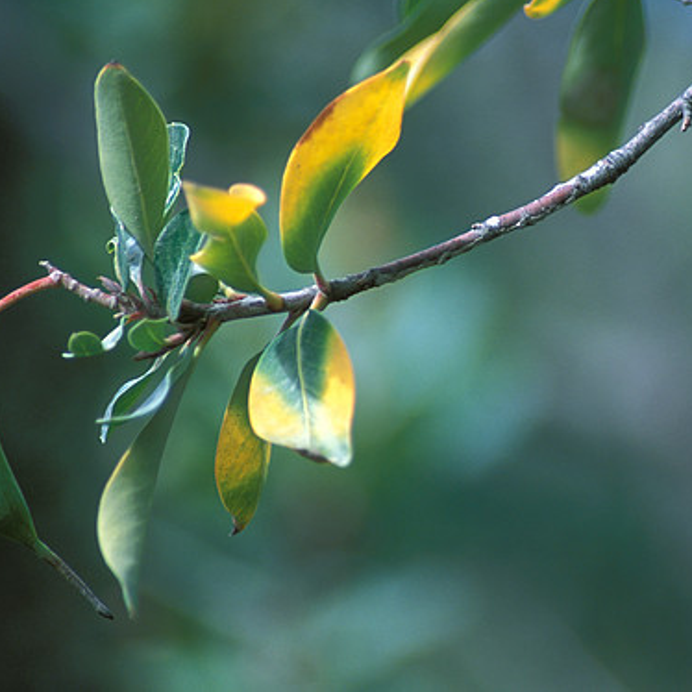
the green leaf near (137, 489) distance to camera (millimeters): 209
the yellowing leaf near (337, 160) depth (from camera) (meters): 0.211
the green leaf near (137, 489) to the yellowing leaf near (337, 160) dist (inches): 2.9
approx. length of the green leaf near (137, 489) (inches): 2.0
